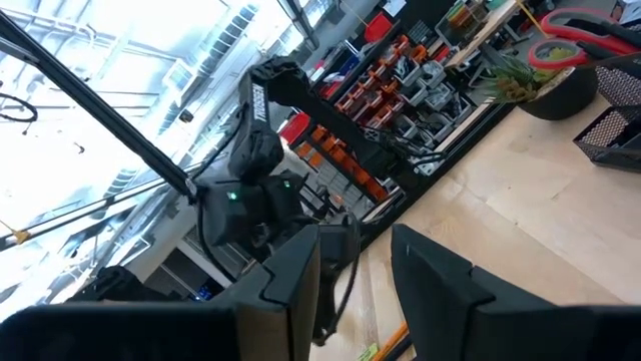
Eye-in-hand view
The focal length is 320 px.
What's the along-axis gap between the gripper tips and the red-handled scissors? Roughly is fine.
257mm.
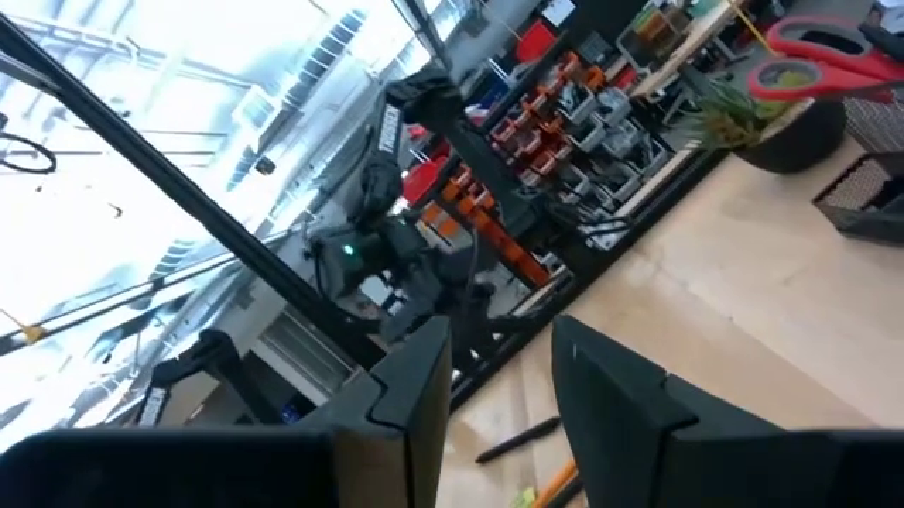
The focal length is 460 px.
What's the along-axis gap between the gripper tips and the red-handled scissors? Roughly is fine.
258mm.
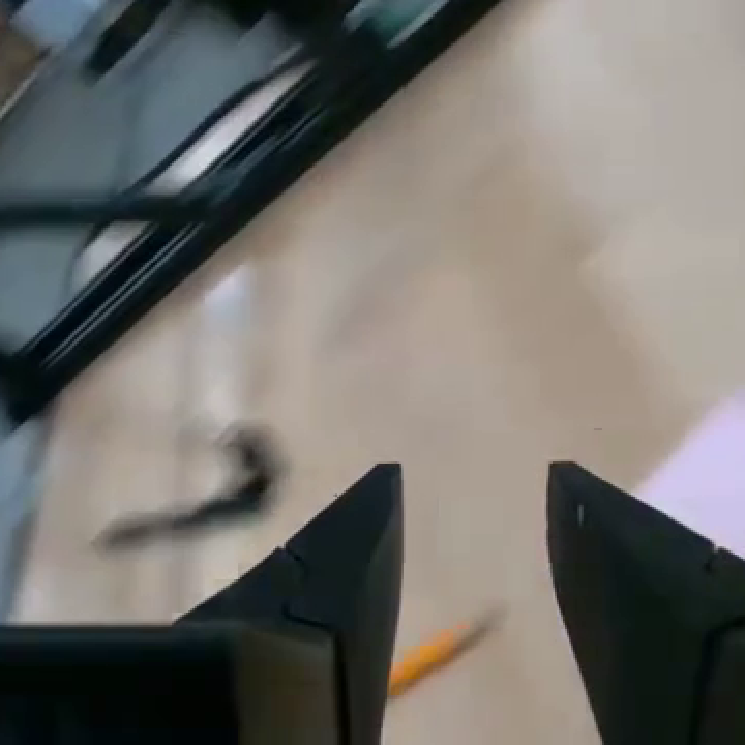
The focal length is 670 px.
What's the along-axis gap between the gripper tips and the orange pencil? Roughly is fine.
78mm.
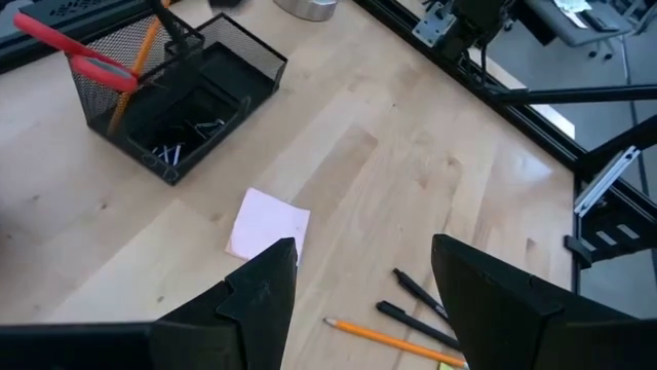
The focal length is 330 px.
What's the along-axis gap between the gripper tips and the black pen @ (386, 307)? Roughly is fine.
198mm.
